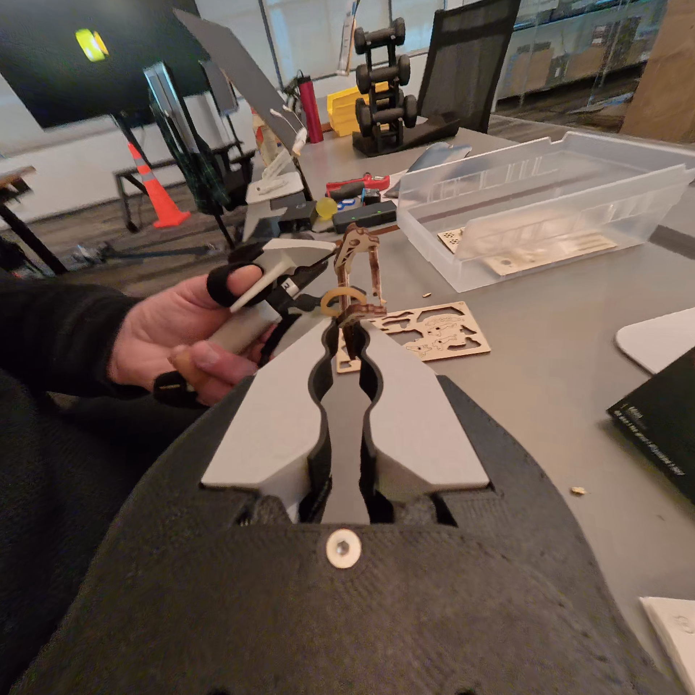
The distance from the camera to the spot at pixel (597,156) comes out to 16.9 in.
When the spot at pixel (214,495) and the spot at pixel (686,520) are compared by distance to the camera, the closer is the spot at pixel (214,495).
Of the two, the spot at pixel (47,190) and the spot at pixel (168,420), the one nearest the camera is the spot at pixel (168,420).
